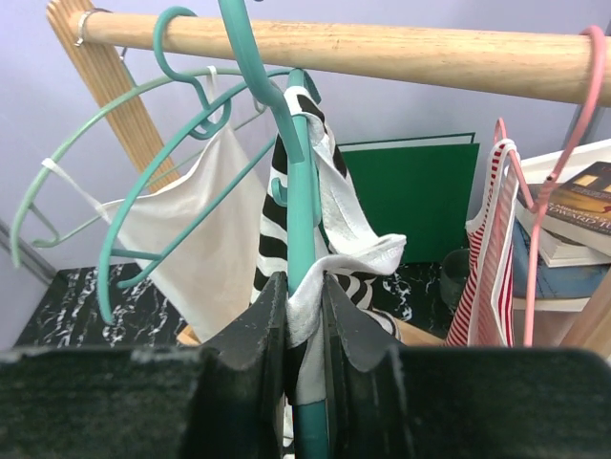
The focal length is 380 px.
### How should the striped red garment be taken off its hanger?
Gently slip the straps off

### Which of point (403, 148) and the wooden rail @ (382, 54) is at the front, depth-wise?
the wooden rail @ (382, 54)

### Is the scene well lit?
Yes, the scene is bright and evenly lit.

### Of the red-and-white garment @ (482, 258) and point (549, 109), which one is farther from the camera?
point (549, 109)

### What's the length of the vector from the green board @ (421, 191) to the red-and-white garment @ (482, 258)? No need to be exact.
0.31 m

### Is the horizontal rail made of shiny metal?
No, the horizontal rail is made of wood.

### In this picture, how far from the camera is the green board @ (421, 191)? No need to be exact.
0.66 m

